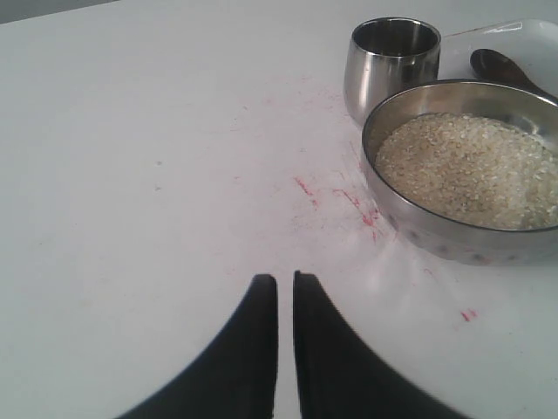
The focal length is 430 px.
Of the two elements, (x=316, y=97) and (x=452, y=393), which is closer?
(x=452, y=393)

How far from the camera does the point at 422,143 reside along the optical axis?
1.358 feet

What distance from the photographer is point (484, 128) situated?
16.44 inches

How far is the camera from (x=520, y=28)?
0.61 m

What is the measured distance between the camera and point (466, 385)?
29.6 centimetres

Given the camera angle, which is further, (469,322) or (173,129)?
(173,129)

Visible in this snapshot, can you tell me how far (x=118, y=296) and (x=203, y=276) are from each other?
0.07 metres

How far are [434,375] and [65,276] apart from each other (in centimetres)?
30.3

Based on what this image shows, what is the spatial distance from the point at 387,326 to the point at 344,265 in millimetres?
60

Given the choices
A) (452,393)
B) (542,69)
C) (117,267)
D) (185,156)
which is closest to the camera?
(452,393)

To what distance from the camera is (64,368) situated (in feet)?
1.02

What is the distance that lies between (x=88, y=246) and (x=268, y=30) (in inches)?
16.78

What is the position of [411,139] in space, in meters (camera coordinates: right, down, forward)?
(0.130, -0.049, 0.419)

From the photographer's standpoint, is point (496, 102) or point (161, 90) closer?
point (496, 102)

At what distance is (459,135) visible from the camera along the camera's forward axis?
416 millimetres

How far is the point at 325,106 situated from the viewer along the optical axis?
52.0 cm

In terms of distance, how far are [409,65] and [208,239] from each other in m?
0.26

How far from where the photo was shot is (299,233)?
0.39m

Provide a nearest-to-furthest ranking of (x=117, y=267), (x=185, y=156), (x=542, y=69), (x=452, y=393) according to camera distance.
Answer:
(x=452, y=393), (x=117, y=267), (x=185, y=156), (x=542, y=69)

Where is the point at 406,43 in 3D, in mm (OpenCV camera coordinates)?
(148, -168, 496)

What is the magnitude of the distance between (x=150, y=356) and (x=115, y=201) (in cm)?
17.2

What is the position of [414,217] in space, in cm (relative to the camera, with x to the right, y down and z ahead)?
(10.1, 2.0, 31.8)

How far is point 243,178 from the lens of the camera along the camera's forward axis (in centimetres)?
44.2
